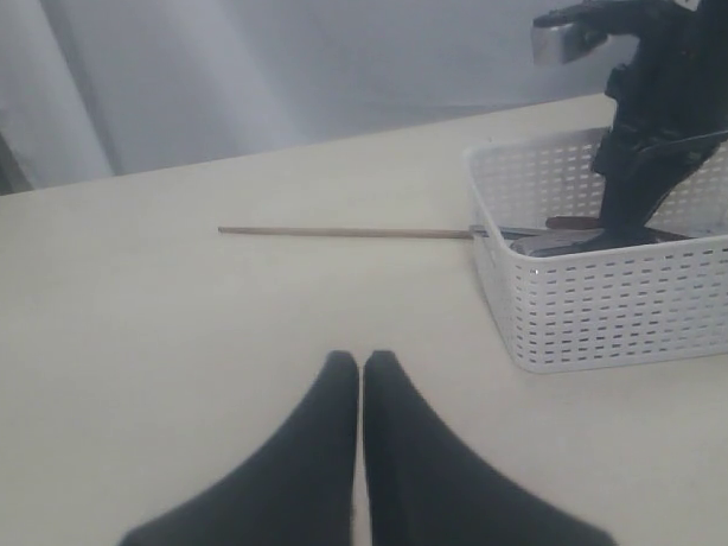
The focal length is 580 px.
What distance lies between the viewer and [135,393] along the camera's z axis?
368mm

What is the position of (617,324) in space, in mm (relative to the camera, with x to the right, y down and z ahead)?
(140, 28, 326)

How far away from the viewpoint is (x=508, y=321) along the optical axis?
34.8 cm

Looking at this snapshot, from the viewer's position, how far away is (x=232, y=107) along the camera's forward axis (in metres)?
0.715

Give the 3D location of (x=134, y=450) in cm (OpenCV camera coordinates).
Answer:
(-12.8, 9.9, 33.3)

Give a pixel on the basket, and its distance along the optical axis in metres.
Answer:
(615, 304), 0.309 metres

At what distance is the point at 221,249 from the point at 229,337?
112mm

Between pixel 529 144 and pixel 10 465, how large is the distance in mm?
374

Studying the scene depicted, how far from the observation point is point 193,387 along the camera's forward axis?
0.366 metres

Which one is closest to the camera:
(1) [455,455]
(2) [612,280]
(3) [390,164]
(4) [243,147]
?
(1) [455,455]

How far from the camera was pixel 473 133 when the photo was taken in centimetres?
60.9

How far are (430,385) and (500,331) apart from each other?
0.061 metres

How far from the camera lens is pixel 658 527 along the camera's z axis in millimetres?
266

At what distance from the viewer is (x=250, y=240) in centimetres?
49.4

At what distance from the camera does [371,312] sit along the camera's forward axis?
0.402 meters

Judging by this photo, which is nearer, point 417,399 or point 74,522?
point 417,399

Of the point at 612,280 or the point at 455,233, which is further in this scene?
the point at 455,233

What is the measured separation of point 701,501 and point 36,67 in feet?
2.369
